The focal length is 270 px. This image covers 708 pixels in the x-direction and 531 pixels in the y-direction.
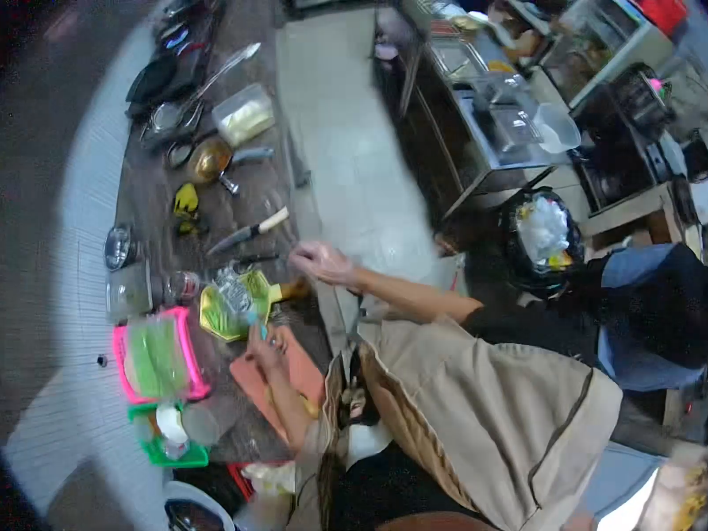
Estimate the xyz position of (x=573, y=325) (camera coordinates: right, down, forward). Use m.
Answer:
(1.221, 0.344, 1.133)

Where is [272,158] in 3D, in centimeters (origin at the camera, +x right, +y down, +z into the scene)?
(-25.9, -33.1, 77.8)

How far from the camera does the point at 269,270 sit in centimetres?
74.6

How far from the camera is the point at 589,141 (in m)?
1.286

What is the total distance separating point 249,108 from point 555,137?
121.7 centimetres

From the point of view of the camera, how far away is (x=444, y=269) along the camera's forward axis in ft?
5.097

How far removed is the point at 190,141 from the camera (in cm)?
77.6

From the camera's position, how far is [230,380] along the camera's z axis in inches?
26.95

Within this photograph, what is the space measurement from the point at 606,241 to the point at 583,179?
542 mm

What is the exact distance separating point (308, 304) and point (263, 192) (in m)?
0.358

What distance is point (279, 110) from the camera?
0.826 metres

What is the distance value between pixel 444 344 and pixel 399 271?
118.9 cm

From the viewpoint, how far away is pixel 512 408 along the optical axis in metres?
0.143

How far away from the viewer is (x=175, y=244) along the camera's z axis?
0.746 metres

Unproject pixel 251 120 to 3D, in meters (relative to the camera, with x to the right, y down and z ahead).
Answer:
(-0.360, -0.491, 0.787)

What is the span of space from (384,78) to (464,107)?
47.95 inches

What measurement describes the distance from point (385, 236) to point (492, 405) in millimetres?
1345

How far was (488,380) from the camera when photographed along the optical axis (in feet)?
0.566
